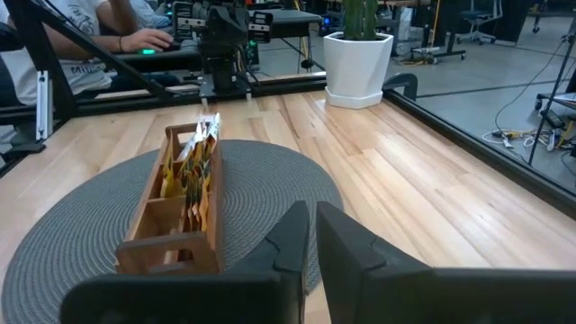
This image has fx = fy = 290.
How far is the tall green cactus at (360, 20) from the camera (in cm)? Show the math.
Actual span ≈ 6.2 cm
Opposite edges: (344, 20), (375, 20)
Span in the image = 375 − 344 = 31 px
Depth = focal length × actual span / span in the image = 290 × 6.2 / 31 = 58.0 cm
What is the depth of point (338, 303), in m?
0.081
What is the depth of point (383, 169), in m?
0.420
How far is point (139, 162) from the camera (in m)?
0.467
